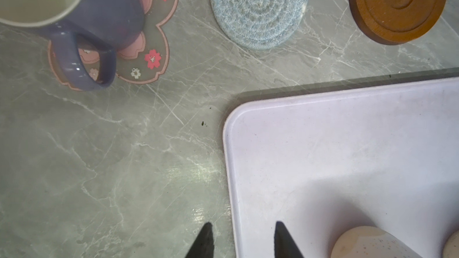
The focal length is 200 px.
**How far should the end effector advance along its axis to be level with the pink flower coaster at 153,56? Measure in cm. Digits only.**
15.4

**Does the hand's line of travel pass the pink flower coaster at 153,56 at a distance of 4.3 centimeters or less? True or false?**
False

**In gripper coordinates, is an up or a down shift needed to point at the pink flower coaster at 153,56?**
up

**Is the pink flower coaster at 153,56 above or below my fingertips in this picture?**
Above

